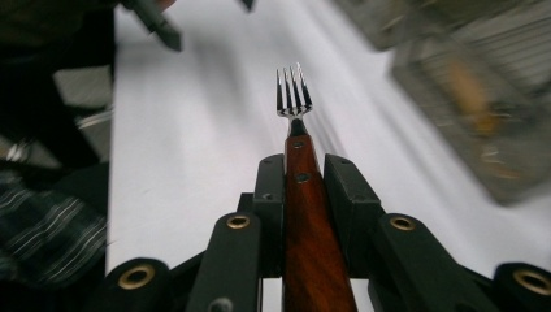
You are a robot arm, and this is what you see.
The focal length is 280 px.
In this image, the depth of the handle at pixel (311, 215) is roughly 83 millimetres.
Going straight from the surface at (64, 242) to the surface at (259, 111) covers 234 millimetres.
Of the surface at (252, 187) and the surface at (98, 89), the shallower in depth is the surface at (252, 187).
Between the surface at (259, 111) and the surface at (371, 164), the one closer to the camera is the surface at (371, 164).
